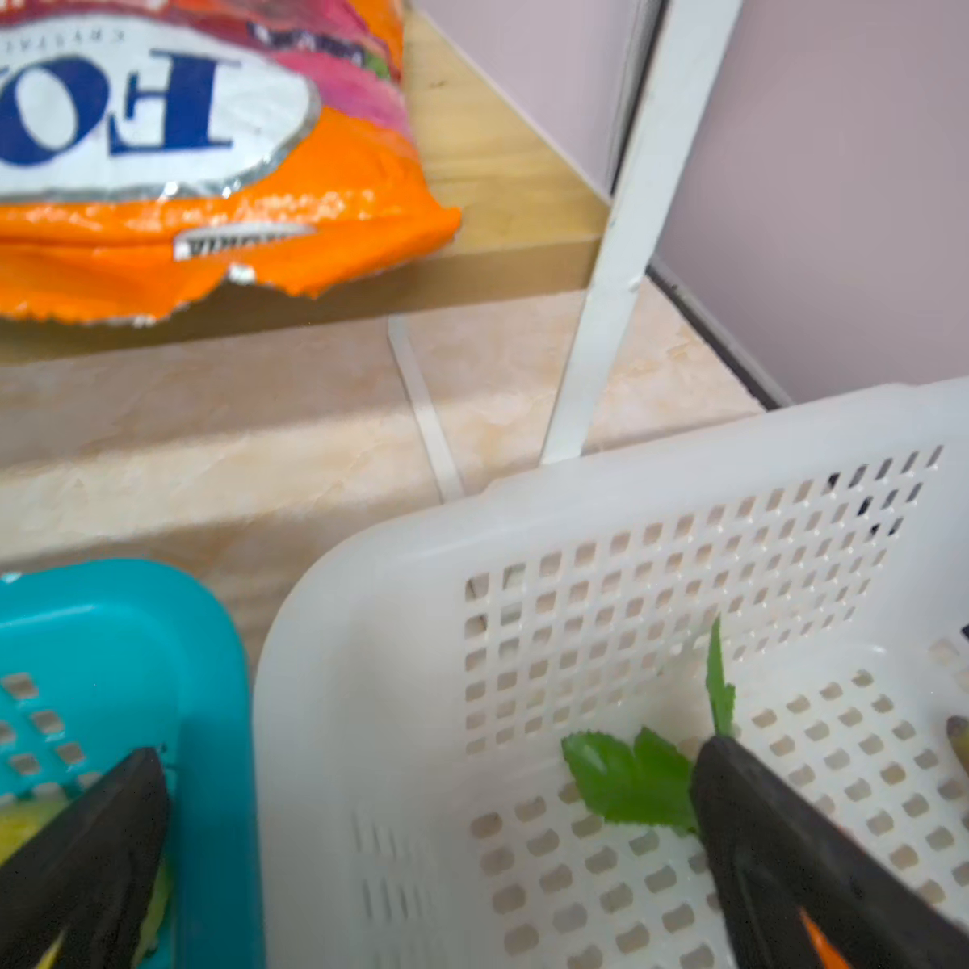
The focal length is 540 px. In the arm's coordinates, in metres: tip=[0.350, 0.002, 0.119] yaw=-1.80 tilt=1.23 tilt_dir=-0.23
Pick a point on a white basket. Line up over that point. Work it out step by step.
White basket: pixel (955, 547)
Where the gripper would land: (423, 876)
Error right in the picture ≈ 0.183 m
Error up in the picture ≈ 0.078 m
Picture right, in the arm's axes = (cos(yaw), sin(yaw)) = (cos(-1.80), sin(-1.80)) = (-0.227, -0.974)
Picture up, in the arm's axes = (-sin(yaw), cos(yaw)) = (0.974, -0.227)
Move = error right × picture right + error up × picture up = 0.183 × (-0.227, -0.974) + 0.078 × (0.974, -0.227) = (0.034, -0.196) m
Target = tip + move = (0.350, 0.002) + (0.034, -0.196) = (0.384, -0.194) m
Length of the move = √(0.034² + (-0.196)²) = 0.199 m
Lined up before moving (within 0.02 m)? 0.199 ≥ 0.02, so no
